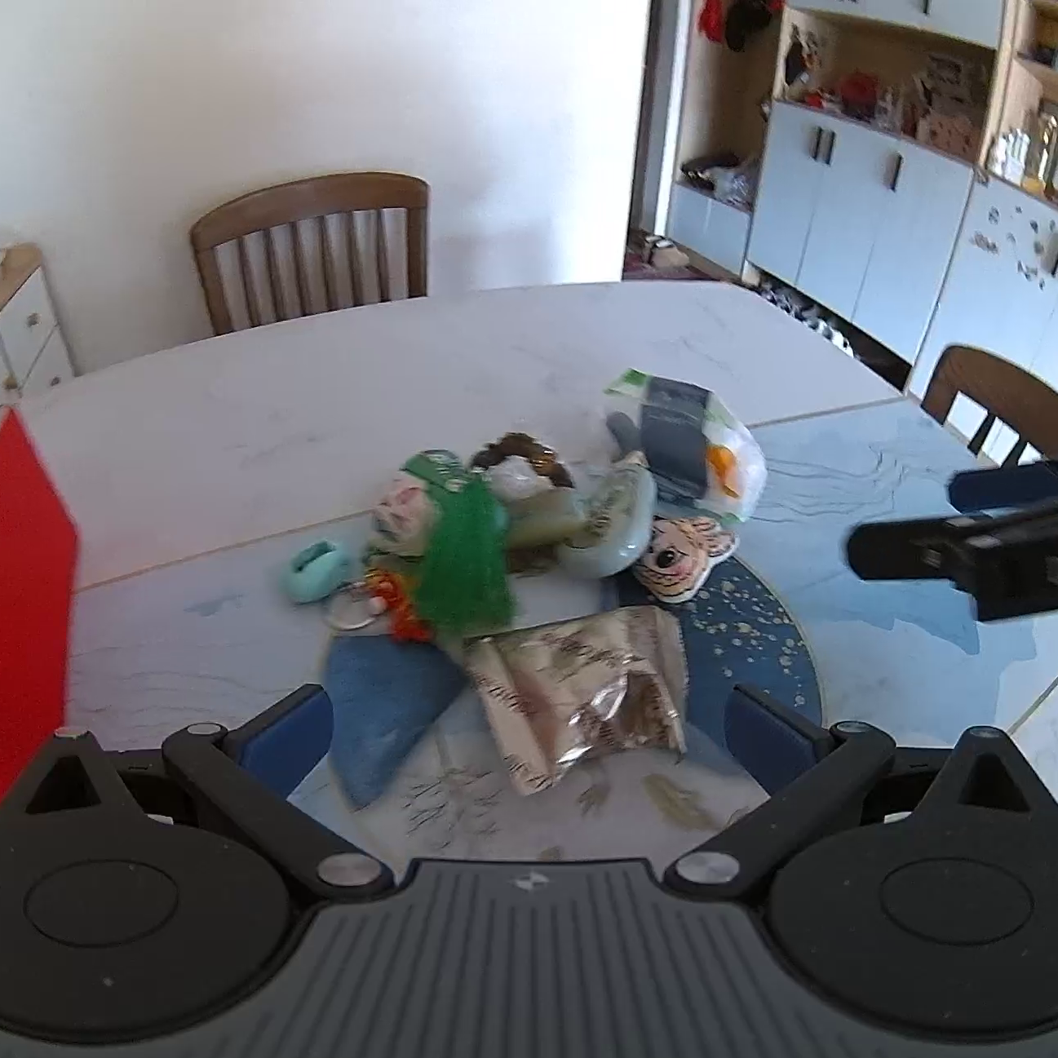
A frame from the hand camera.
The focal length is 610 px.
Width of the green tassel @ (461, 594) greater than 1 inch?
yes
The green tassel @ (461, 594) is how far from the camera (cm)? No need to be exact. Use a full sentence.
The depth of the green tassel @ (461, 594) is 28 centimetres.
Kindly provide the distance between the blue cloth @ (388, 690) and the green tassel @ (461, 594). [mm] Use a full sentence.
Between the blue cloth @ (388, 690) and the green tassel @ (461, 594), the distance is 56 millimetres.
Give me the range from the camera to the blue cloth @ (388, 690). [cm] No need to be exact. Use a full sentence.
Seen from the camera, the blue cloth @ (388, 690) lies at a depth of 27 centimetres.
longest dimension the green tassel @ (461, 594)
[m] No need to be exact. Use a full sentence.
Taking its longest dimension, the green tassel @ (461, 594) measures about 0.07 metres.
